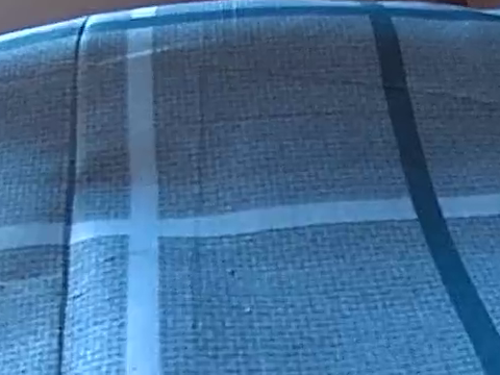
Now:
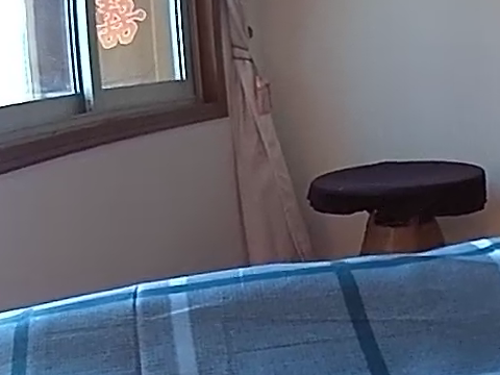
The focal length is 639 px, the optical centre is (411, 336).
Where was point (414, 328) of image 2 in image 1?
[469, 112]
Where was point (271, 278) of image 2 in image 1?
[275, 15]
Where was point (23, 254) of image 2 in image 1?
out of view
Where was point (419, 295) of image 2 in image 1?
[481, 66]
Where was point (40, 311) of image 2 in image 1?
out of view
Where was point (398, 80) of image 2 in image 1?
out of view
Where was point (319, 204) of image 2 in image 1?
out of view
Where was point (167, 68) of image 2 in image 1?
out of view
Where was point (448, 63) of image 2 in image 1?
out of view
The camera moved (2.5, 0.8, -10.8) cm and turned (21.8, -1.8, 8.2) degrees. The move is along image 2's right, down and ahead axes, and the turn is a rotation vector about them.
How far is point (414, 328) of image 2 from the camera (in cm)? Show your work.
In image 1: (469, 112)
Lens distortion: too large to triangulate
Depth ≈ 38.1 cm
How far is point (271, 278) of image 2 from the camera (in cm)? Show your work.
In image 1: (275, 15)
Lens distortion: too large to triangulate
Depth ≈ 38.4 cm
